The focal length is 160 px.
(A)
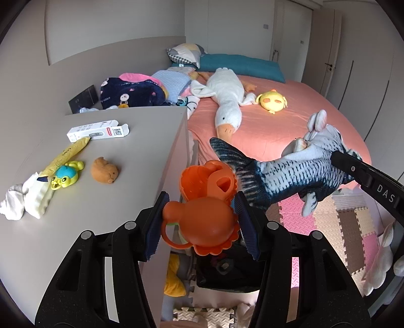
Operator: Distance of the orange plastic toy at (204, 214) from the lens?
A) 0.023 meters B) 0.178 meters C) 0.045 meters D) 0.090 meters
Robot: D) 0.090 meters
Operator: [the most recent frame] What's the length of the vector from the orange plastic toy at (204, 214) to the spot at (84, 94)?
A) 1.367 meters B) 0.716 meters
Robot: B) 0.716 meters
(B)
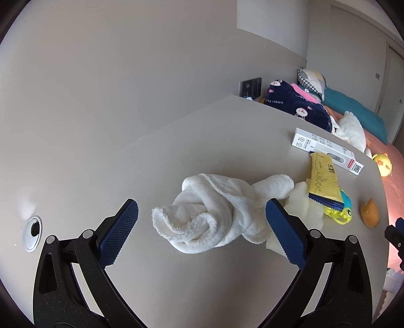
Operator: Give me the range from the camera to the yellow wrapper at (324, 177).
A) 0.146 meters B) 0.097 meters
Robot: A) 0.146 meters
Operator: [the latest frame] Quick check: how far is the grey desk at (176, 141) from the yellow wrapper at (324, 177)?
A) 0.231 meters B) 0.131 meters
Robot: A) 0.231 meters
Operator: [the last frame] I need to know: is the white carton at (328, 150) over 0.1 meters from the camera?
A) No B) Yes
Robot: B) Yes
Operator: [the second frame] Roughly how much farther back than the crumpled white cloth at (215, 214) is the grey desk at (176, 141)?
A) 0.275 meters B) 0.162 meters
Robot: B) 0.162 meters
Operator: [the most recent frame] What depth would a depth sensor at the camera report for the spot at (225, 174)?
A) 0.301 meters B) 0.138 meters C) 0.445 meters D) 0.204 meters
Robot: D) 0.204 meters
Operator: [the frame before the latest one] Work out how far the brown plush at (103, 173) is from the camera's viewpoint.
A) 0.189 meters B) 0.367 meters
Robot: A) 0.189 meters
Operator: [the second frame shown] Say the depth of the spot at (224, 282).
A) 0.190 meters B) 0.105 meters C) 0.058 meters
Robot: B) 0.105 meters
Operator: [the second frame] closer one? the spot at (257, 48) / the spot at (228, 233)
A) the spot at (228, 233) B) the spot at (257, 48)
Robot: A) the spot at (228, 233)
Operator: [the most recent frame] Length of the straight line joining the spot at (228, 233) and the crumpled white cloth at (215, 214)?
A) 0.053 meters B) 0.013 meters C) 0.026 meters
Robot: C) 0.026 meters
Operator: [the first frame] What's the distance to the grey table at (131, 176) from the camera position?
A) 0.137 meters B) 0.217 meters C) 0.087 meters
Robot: B) 0.217 meters
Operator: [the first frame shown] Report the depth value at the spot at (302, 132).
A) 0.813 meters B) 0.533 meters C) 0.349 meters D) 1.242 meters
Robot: A) 0.813 meters
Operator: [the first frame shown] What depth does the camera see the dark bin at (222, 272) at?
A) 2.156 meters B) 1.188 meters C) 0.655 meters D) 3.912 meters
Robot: C) 0.655 meters
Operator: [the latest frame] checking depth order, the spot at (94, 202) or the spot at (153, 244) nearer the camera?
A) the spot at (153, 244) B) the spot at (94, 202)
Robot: A) the spot at (153, 244)
